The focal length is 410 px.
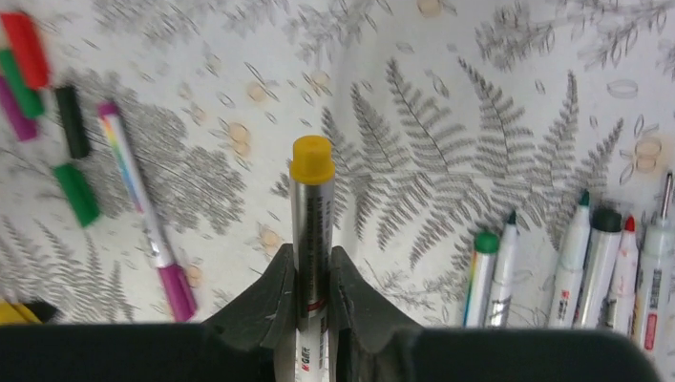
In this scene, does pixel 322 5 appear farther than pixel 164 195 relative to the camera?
No

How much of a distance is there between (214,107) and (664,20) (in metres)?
0.19

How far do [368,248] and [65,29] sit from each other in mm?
203

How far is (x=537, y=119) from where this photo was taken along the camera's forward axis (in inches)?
7.04

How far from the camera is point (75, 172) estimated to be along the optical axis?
0.24 m

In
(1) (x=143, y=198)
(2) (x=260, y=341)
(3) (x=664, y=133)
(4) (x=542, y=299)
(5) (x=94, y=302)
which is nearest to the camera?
(2) (x=260, y=341)

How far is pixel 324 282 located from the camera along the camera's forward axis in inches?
4.81

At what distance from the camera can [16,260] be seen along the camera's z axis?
28.9cm

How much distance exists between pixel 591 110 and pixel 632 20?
0.111 ft

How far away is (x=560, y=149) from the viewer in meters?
0.18

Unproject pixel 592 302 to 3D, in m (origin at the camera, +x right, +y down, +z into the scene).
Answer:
(0.114, 0.050, 0.188)

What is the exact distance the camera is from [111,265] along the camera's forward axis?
10.50 inches

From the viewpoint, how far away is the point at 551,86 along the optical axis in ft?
0.57

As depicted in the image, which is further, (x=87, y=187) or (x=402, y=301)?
(x=87, y=187)

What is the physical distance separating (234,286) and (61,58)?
0.536ft

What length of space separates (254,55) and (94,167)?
127 millimetres

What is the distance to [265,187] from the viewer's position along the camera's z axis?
0.721 feet

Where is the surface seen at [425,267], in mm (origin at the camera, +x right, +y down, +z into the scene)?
(44, 39, 212)

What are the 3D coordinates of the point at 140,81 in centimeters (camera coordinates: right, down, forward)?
(-10.6, -5.9, 21.8)

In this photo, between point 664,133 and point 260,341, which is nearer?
point 260,341

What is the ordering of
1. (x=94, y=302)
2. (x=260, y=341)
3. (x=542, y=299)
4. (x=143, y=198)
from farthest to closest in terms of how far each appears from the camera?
(x=94, y=302)
(x=143, y=198)
(x=542, y=299)
(x=260, y=341)

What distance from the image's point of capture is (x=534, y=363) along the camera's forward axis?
0.108 feet

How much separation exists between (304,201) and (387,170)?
4.09 inches
